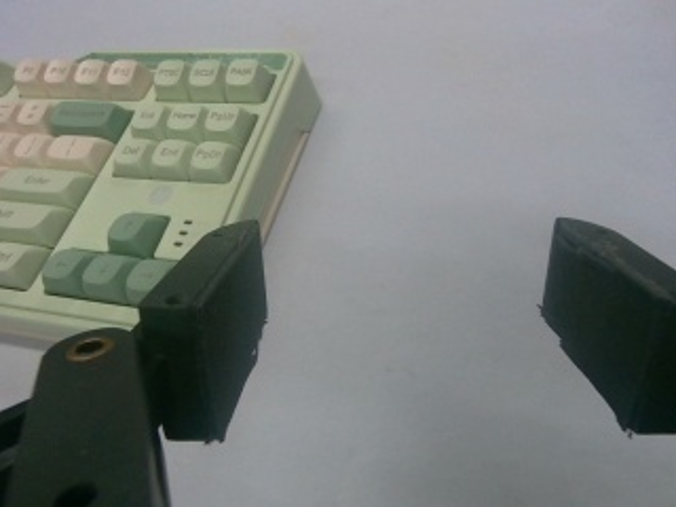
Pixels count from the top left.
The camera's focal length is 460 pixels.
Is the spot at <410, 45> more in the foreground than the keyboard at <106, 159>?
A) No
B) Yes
A
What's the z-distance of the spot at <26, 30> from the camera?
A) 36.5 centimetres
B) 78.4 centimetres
A
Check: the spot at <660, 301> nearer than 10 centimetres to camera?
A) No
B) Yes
B
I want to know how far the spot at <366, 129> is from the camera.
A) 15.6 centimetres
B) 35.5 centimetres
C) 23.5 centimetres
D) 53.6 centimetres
C
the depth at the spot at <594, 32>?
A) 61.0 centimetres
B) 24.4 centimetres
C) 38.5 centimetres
B
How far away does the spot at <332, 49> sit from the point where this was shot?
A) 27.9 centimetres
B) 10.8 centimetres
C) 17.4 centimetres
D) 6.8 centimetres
A
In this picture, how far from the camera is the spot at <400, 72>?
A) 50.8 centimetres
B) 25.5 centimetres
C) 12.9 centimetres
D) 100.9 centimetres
B
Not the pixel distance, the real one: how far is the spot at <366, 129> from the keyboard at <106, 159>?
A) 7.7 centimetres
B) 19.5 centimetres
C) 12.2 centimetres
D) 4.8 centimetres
C
